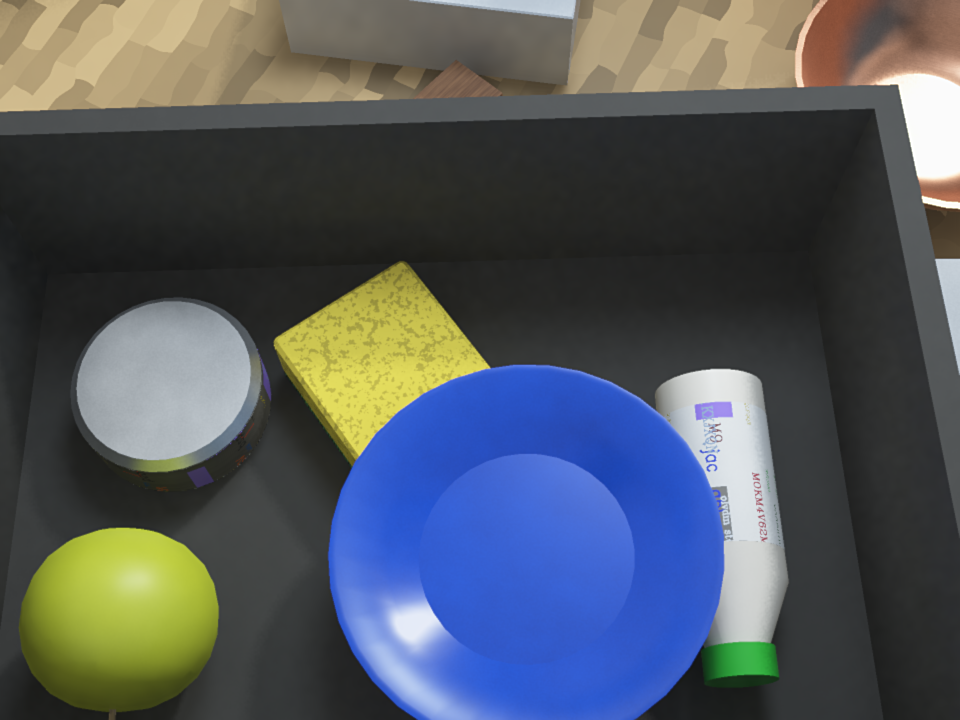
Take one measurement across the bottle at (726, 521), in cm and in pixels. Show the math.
True size ≈ 13.2 cm
Edge pixels: (705, 370), (750, 686)
Apparent size = sqrt((750 - 705)^2 + (686 - 370)^2) = 319 px
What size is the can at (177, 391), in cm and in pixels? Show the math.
True size ≈ 8.3 cm
Edge pixels: (85, 438), (257, 352)
Apparent size = sqrt((257 - 85)^2 + (438 - 352)^2) = 192 px
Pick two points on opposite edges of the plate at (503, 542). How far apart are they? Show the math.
True size ≈ 15.6 cm
Edge pixels: (330, 542), (723, 542)
Apparent size = 723 - 330 = 393 px
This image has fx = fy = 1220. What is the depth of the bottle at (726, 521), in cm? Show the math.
Depth = focal length * true size / apparent size = 1220 * 13.2 / 319 = 50.5 cm
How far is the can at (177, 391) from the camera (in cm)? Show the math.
Depth = focal length * true size / apparent size = 1220 * 8.3 / 192 = 52.7 cm
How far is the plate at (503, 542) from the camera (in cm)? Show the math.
Depth = focal length * true size / apparent size = 1220 * 15.6 / 393 = 48.4 cm
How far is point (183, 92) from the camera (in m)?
0.654
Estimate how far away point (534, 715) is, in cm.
46.3
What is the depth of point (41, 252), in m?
0.586
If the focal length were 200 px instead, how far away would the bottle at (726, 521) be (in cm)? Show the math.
Depth = focal length * true size / apparent size = 200 * 13.2 / 319 = 8.3 cm
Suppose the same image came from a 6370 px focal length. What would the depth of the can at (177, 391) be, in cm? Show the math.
Depth = focal length * true size / apparent size = 6370 * 8.3 / 192 = 275.4 cm
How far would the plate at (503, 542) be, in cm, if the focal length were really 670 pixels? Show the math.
Depth = focal length * true size / apparent size = 670 * 15.6 / 393 = 26.6 cm
